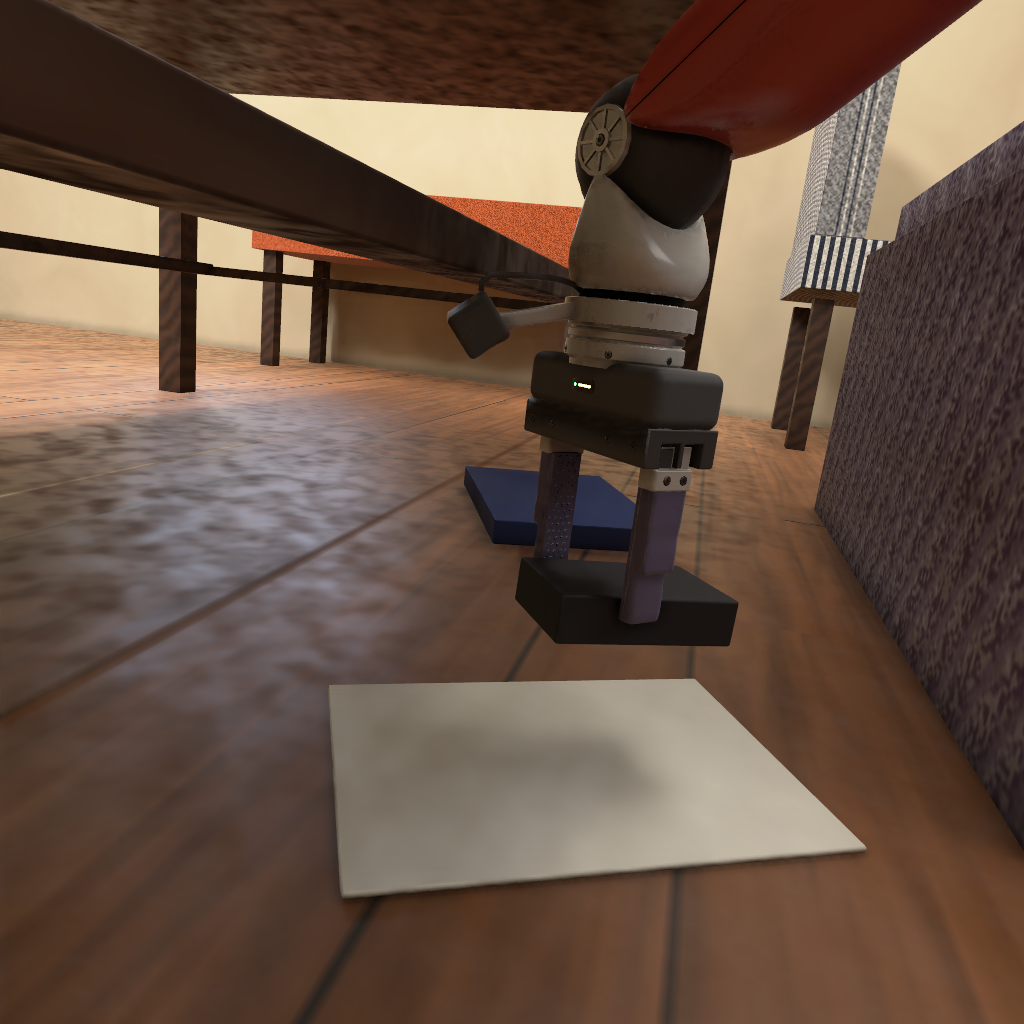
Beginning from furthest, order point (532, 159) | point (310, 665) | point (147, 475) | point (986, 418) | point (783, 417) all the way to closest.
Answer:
1. point (532, 159)
2. point (783, 417)
3. point (147, 475)
4. point (986, 418)
5. point (310, 665)

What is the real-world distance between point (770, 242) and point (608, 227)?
8.855 ft

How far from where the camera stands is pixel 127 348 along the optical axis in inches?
112.68

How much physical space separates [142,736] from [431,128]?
300.7 centimetres

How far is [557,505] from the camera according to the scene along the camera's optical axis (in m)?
0.469

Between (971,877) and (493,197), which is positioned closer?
(971,877)

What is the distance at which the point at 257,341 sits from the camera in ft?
11.012

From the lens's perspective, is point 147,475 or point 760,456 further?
point 760,456

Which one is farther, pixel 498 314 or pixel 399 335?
pixel 399 335

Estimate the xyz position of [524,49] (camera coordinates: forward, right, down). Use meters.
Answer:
(1.279, 0.021, -0.762)

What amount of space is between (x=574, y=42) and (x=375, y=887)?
4.163 ft

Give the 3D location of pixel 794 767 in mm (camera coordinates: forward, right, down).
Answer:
(500, 182, 165)

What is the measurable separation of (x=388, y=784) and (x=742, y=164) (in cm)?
284.8

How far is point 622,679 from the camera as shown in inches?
23.57

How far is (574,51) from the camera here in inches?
49.67

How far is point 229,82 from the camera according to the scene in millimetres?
1694

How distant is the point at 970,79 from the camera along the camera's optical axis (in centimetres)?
253.9

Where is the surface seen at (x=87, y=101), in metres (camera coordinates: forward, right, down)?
(0.151, -0.082, -0.080)

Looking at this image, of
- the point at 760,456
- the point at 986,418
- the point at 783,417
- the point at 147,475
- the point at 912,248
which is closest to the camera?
the point at 986,418

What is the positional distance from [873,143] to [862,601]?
1.514m

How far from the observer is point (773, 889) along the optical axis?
38.5 cm

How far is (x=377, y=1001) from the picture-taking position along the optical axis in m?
0.298

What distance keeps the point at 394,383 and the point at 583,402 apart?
2356 millimetres
